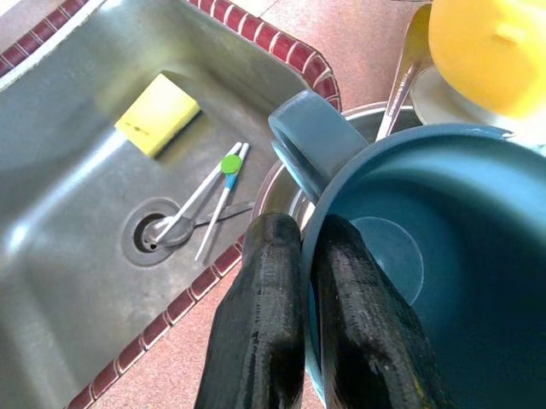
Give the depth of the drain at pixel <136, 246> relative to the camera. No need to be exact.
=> about 402 mm
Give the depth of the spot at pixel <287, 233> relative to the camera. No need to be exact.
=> about 71 mm
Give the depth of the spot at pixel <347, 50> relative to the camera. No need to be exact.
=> about 232 mm
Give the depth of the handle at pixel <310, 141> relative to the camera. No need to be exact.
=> about 87 mm
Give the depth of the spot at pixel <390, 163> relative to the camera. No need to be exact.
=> about 86 mm
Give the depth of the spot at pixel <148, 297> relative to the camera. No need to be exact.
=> about 374 mm
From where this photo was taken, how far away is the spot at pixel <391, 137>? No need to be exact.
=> about 68 mm
